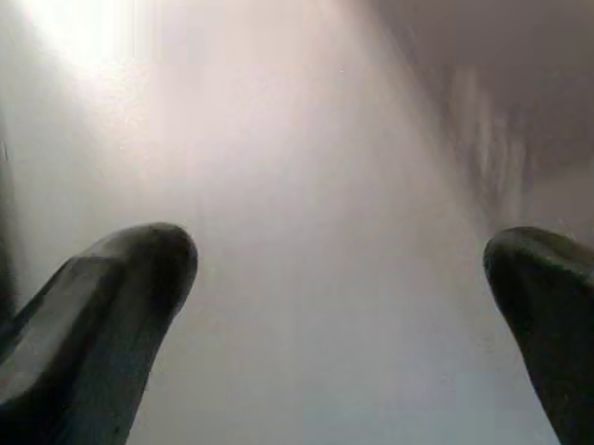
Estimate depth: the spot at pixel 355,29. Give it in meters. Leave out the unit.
0.848
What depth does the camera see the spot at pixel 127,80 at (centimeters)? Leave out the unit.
79.7
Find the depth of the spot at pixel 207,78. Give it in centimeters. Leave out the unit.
80.1
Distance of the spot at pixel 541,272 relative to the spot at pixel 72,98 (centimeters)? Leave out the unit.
85.0
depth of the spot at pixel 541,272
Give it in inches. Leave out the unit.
3.2
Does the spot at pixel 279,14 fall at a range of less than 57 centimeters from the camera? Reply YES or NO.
NO.
